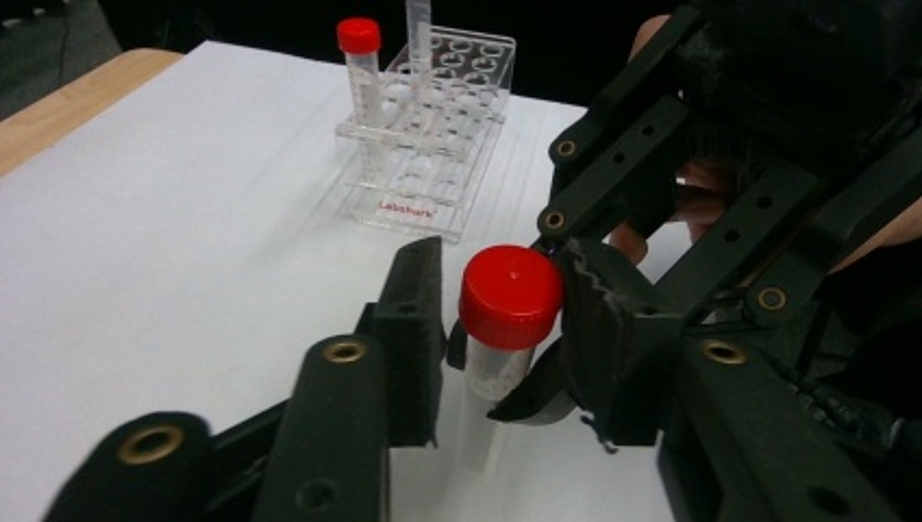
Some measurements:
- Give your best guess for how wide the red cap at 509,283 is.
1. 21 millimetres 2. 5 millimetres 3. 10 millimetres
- 1. 21 millimetres
